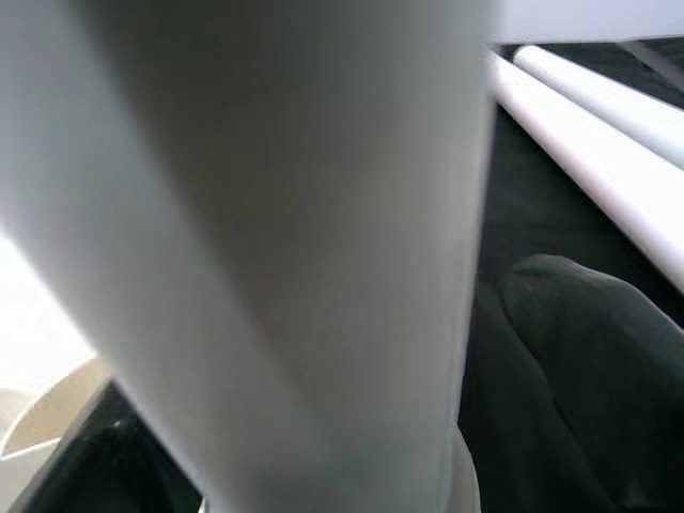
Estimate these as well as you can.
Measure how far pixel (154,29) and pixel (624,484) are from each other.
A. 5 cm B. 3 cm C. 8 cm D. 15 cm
C
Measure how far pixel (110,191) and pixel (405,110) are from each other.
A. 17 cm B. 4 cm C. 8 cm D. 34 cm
B
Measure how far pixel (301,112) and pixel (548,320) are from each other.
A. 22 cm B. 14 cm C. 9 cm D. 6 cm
D
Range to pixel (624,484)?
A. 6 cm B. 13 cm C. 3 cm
A
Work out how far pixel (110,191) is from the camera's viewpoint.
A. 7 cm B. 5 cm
B
